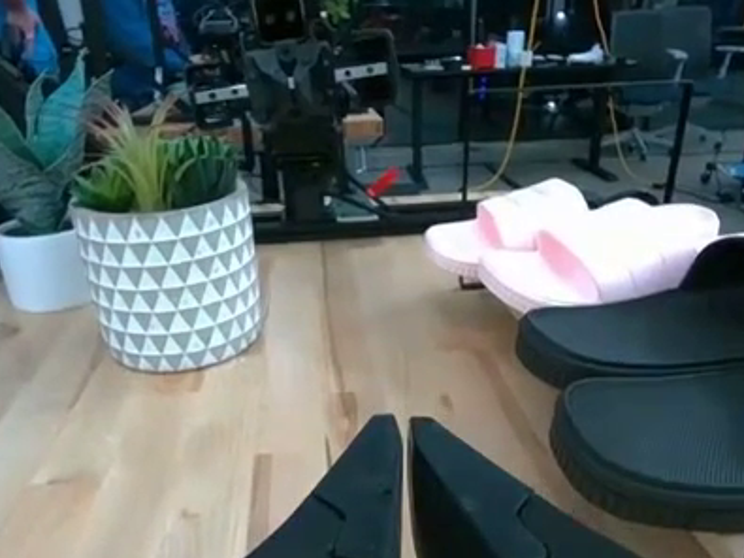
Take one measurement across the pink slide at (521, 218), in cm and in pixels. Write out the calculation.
True size ~ 13.0 cm
Edges: (433, 259), (580, 192)
Size in pixels = sqrt((580 - 433)**2 + (259 - 192)**2) = 162 px
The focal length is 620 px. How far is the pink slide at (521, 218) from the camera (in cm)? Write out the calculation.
Depth = focal length * true size / size in pixels = 620 * 13.0 / 162 = 49.8 cm
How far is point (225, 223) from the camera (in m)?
0.443
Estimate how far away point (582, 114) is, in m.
4.911
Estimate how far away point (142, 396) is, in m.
0.441
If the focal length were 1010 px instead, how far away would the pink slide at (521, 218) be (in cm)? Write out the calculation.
Depth = focal length * true size / size in pixels = 1010 * 13.0 / 162 = 81.0 cm
